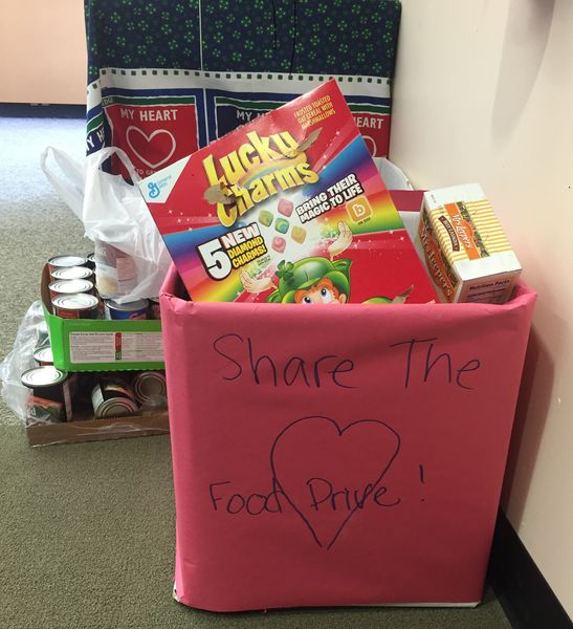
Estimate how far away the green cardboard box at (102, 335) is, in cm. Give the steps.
Endpoints: (45, 320), (160, 320)
True span ≈ 22.8 cm
Span in pixels = 160 - 45 = 115 px
Focal length ≈ 630 px
Distance = focal length * true span / span in pixels = 630 * 22.8 / 115 = 124.9 cm
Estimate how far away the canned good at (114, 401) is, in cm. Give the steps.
Endpoints: (91, 399), (135, 399)
True span ≈ 9.0 cm
Span in pixels = 135 - 91 = 44 px
Distance = focal length * true span / span in pixels = 630 * 9.0 / 44 = 128.9 cm
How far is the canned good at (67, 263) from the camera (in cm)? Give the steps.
Endpoints: (48, 265), (86, 258)
True span ≈ 9.2 cm
Span in pixels = sqrt((86 - 48)^2 + (265 - 258)^2) = 39 px
Distance = focal length * true span / span in pixels = 630 * 9.2 / 39 = 148.6 cm
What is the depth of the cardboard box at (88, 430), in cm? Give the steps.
Endpoints: (26, 436), (168, 421)
True span ≈ 28.5 cm
Span in pixels = sqrt((168 - 26)^2 + (436 - 421)^2) = 143 px
Distance = focal length * true span / span in pixels = 630 * 28.5 / 143 = 125.6 cm
